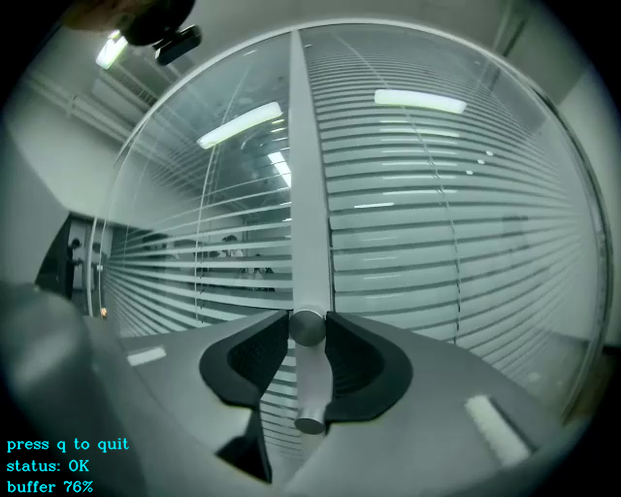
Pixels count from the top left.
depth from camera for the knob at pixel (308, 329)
10.5 centimetres

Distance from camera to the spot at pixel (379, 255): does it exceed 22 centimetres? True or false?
false

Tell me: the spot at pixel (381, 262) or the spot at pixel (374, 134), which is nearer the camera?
the spot at pixel (381, 262)

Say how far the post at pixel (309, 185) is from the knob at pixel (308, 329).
12.5 centimetres

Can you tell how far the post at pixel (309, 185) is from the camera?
13.2 centimetres

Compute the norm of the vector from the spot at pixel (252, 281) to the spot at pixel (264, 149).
19.1 centimetres

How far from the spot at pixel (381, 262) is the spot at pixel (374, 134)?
17.2 centimetres

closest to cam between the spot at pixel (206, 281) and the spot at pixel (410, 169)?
the spot at pixel (410, 169)

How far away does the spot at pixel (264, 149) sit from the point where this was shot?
19.4 centimetres

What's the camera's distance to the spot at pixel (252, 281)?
16.4 centimetres

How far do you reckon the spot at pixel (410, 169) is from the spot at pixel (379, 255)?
11.6 centimetres

